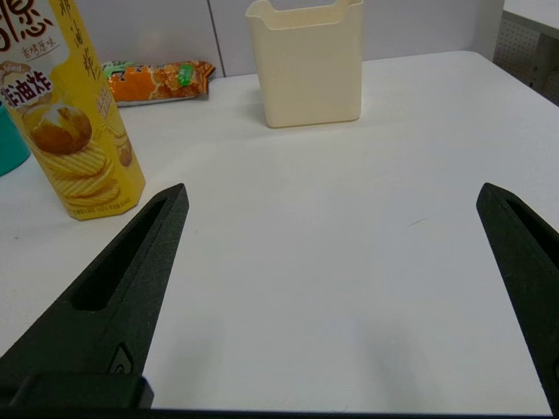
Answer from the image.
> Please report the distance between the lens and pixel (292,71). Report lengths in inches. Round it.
16
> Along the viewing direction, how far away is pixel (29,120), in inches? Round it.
11
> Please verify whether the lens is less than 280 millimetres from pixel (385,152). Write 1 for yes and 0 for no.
0
